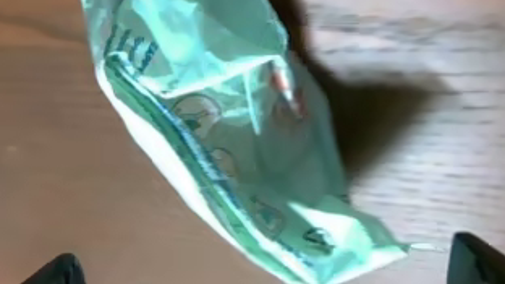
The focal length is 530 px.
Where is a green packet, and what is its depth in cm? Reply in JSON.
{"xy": [217, 98], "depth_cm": 12.6}
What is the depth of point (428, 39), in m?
0.133
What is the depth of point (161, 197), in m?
0.213
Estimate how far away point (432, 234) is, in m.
0.175
